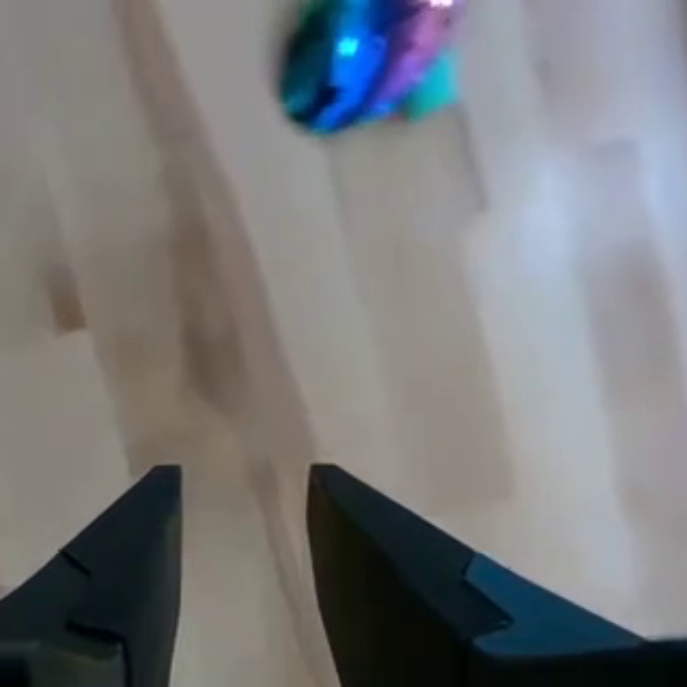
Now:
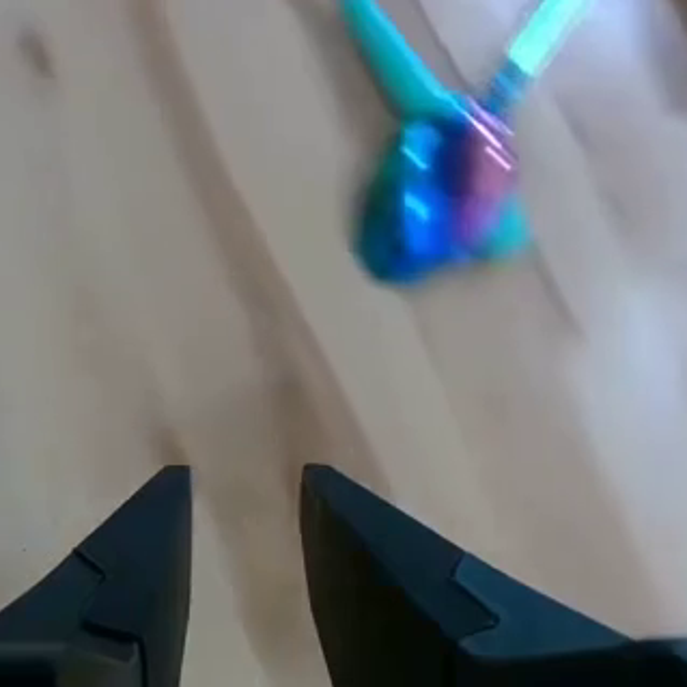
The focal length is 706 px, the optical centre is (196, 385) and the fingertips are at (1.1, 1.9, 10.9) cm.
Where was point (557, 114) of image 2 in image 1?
out of view
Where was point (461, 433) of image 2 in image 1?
[360, 293]
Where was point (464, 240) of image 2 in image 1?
[390, 93]
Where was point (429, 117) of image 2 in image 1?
out of view
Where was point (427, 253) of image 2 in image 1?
[353, 104]
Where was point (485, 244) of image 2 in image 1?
[410, 99]
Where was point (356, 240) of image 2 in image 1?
[279, 82]
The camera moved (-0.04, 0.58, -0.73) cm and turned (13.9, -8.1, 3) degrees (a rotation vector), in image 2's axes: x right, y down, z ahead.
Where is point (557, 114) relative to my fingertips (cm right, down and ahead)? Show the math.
Same point in image 1: out of view, so can't triangulate
Depth by eye ≈ 26.3 cm
Right of the camera ≈ 13.6 cm
Down from the camera ≈ -10.2 cm
From the fingertips = (right, down, depth) − fingertips = (13.6, -10.2, 26.3) − (1.1, 1.9, 10.9) = (12.5, -12.1, 15.4) cm
Would closing now pinch that exact spot? no
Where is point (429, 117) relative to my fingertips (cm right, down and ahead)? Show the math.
Same point in image 1: out of view, so can't triangulate
Depth by eye ≈ 24.1 cm
Right of the camera = (x − centre x) × depth ÷ focal length = (429 − 196) × 24.1 ÷ 706 = 8.0 cm
Down from the camera = (y − centre y) × depth ÷ focal length = (117 − 385) × 24.1 ÷ 706 = -9.1 cm
From the fingertips = (right, down, depth) − fingertips = (8.0, -9.1, 24.1) − (1.1, 1.9, 10.9) = (6.9, -11.0, 13.2) cm
Would closing now pinch that exact spot? no
